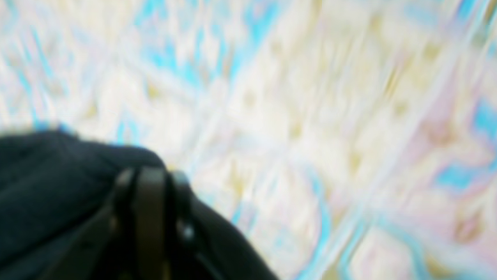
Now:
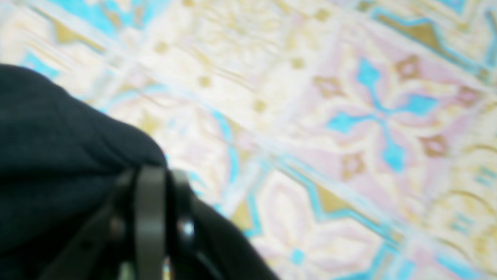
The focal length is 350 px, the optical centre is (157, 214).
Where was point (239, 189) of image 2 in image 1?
[329, 252]
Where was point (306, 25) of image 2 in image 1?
[412, 64]
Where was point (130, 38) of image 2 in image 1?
[219, 89]
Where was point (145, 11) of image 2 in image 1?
[234, 61]
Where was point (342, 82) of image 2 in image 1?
[456, 127]
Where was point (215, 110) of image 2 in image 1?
[306, 162]
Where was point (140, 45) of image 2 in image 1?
[228, 96]
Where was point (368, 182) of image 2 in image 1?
[487, 243]
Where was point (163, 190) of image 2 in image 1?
on the gripper
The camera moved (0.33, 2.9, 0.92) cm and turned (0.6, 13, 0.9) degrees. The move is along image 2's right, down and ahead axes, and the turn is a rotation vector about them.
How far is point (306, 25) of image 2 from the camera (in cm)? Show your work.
Same point in image 1: (412, 64)
Lens distortion: small
With the camera's turn undone = (412, 64) rotated by (-0.6, -13, -0.9) degrees = (303, 83)
Disparity in y = 83 − 25 = 58 px
Pixels from centre = 83 − 214 = -131 px
Depth = (focal length × move down − pixels from centre × move ahead) / disparity = (350 × 2.9 − (-131) × 0.92) / 58 = (1015 − (-120.52)) / 58 = 1135.52 / 58 = 19.6 cm
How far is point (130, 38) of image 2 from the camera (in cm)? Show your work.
Same point in image 1: (219, 89)
Lens distortion: small
With the camera's turn undone = (219, 89) rotated by (-0.6, -13, -0.9) degrees = (137, 94)
Disparity in y = 94 − 38 = 56 px
Pixels from centre = 94 − 214 = -120 px
Depth = (focal length × move down − pixels from centre × move ahead) / disparity = (350 × 2.9 − (-120) × 0.92) / 56 = (1015 − (-110.4)) / 56 = 1125.4 / 56 = 20.1 cm
